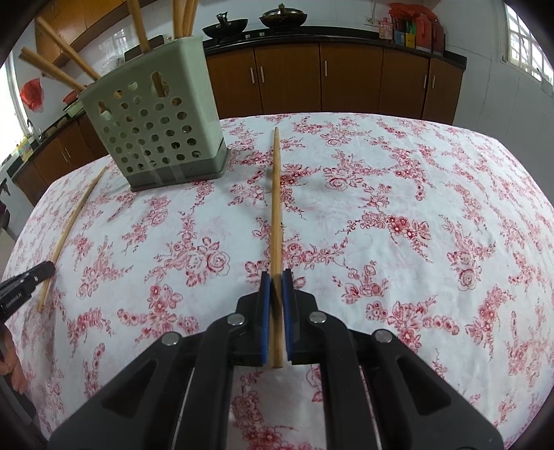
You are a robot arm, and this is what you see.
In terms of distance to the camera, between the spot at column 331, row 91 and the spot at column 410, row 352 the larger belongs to the spot at column 331, row 91.
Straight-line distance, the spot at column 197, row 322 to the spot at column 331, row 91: 139.4 cm.
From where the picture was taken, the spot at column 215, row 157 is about 19.6 cm away.
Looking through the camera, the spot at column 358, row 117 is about 28.5 cm away.
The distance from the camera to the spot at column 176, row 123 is 15.8 cm.
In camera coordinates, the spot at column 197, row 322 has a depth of 11.6 cm.
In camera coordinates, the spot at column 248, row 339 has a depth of 6.9 cm.
